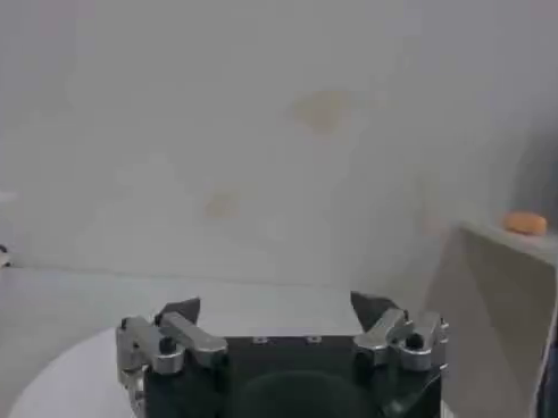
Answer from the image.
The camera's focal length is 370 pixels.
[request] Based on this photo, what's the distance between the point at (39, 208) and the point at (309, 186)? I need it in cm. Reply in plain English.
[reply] roughly 46.6 cm
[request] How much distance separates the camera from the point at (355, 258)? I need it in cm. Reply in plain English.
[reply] Around 69.1 cm.
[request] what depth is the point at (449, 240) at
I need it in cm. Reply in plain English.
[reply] It's about 70.6 cm away.
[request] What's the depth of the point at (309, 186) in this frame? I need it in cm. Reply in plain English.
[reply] Roughly 65.6 cm from the viewpoint.
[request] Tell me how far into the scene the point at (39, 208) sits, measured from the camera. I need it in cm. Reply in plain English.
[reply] Looks like 60.8 cm.
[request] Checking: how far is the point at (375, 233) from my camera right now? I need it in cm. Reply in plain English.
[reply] It's 68.7 cm away.
